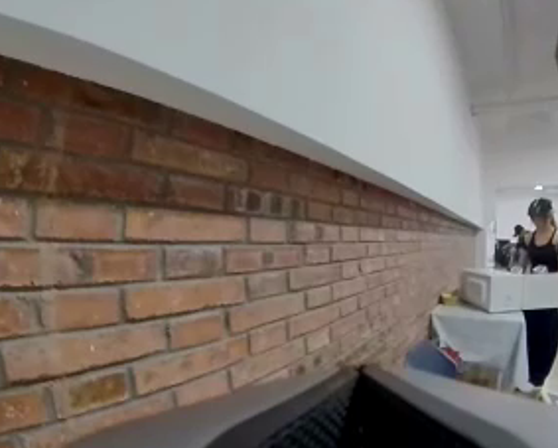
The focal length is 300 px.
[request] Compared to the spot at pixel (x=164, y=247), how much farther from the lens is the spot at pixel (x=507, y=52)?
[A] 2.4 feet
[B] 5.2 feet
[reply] B
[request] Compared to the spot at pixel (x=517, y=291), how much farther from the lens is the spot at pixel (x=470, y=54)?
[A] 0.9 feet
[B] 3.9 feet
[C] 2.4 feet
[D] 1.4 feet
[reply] C
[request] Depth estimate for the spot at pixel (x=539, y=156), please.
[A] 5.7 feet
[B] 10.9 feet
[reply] B
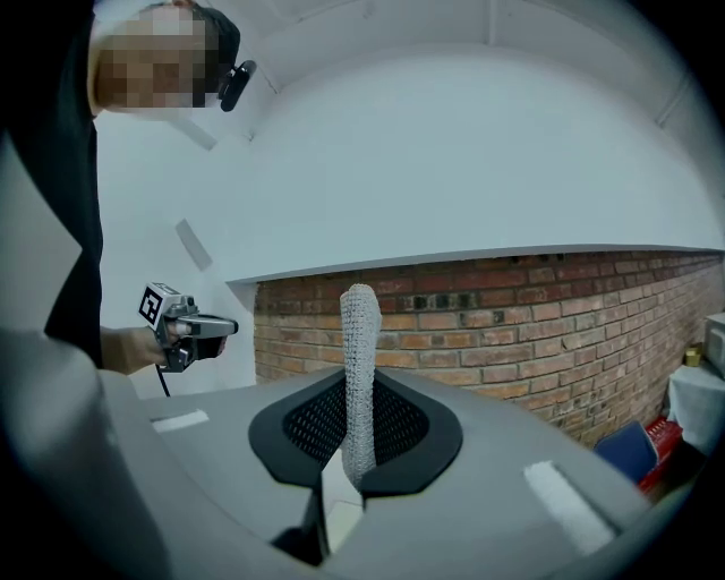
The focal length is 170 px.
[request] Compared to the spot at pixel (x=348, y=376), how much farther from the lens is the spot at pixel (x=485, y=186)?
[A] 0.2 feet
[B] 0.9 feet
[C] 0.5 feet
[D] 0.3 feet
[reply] B
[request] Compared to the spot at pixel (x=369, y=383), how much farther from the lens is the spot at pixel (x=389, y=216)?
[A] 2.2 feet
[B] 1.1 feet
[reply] B
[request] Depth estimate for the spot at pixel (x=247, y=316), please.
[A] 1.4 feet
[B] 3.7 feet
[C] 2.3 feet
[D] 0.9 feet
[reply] C
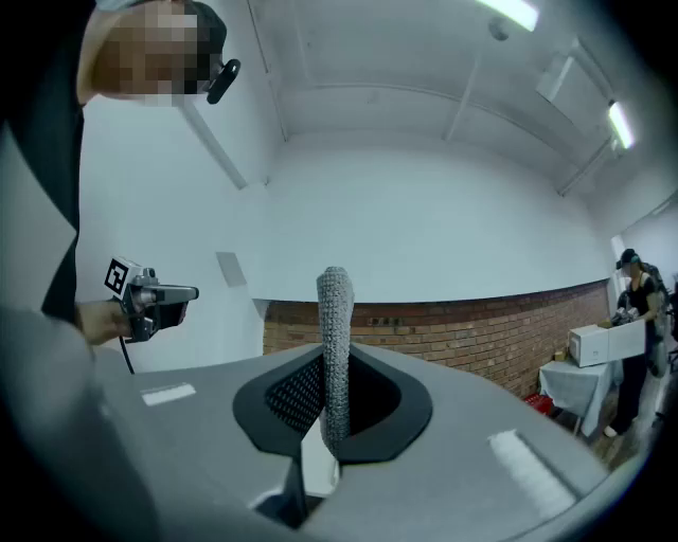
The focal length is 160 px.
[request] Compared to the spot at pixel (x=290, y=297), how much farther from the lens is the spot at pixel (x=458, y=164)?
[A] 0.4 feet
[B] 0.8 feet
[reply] B
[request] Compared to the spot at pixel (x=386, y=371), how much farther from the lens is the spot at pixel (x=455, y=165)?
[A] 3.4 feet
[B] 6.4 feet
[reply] A
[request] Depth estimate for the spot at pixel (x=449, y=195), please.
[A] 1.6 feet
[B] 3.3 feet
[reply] B
